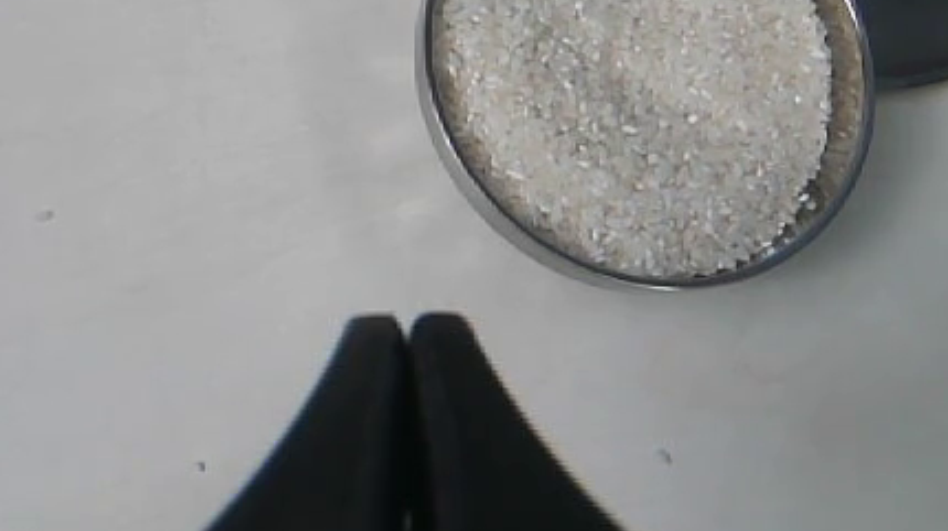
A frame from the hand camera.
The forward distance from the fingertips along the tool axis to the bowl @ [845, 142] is 20 centimetres.
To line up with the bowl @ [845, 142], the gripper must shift right.
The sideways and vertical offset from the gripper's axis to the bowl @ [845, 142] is 13 centimetres right and 5 centimetres down.
